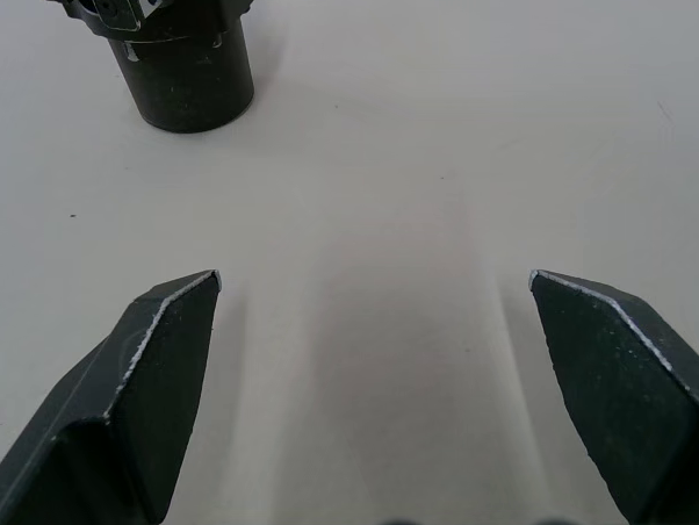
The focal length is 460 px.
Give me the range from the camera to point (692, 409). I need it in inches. 2.3 in.
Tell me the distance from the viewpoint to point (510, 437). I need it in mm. 110 mm.
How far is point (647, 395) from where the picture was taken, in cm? 6.6 cm.
